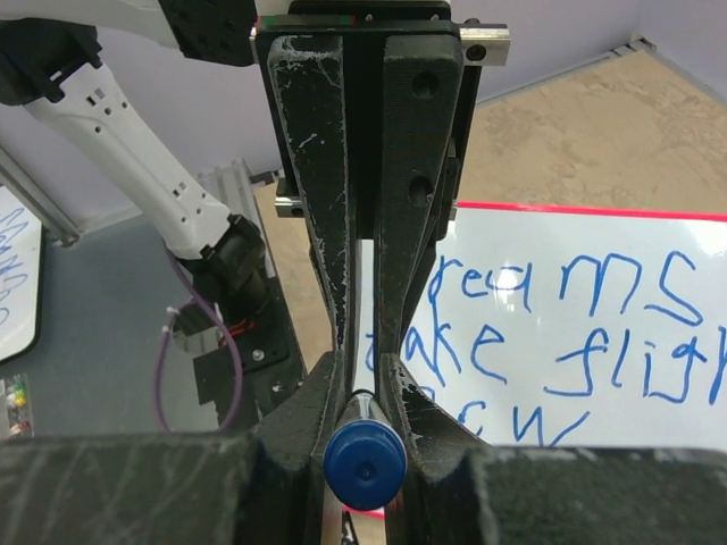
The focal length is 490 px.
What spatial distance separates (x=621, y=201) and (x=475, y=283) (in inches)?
13.33

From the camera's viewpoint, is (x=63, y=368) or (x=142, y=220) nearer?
(x=63, y=368)

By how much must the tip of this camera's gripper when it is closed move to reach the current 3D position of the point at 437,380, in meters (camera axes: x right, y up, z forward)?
(0.067, -0.070, 0.295)

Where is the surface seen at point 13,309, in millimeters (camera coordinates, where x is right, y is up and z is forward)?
(-495, -52, 697)

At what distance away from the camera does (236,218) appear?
542mm

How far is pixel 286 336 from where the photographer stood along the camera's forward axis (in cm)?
60.7

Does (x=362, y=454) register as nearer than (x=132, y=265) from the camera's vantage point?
Yes

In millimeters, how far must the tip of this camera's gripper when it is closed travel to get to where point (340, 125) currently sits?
73

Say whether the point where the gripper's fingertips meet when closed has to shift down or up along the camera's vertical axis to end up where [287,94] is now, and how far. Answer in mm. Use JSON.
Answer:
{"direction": "up", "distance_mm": 80}

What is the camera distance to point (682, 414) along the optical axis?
38.3 cm

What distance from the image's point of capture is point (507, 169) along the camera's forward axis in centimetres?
71.9

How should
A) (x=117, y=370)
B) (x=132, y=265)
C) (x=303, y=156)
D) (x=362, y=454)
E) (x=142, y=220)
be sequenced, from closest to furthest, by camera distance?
(x=362, y=454) → (x=303, y=156) → (x=117, y=370) → (x=132, y=265) → (x=142, y=220)

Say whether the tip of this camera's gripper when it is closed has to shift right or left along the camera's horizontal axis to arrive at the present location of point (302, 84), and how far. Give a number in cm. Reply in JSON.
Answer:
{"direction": "left", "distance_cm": 1.8}

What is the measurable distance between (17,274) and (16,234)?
0.322 feet

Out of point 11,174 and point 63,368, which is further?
point 11,174

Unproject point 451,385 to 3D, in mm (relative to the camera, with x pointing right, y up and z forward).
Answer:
(79, -101, 438)

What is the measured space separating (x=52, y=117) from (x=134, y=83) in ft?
1.028

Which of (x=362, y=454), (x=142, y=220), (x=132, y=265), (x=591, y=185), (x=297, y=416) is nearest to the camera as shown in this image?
(x=362, y=454)

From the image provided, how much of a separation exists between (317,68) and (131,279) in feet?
2.164

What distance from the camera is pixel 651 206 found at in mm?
634

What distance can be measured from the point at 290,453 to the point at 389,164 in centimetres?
10.2

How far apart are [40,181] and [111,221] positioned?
0.112 meters

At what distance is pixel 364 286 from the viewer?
0.179 meters

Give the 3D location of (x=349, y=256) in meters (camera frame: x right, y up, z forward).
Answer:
(-0.005, 0.005, 0.167)

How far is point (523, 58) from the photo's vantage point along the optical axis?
0.848 m

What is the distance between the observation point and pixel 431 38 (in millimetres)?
139

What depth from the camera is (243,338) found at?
0.615 m
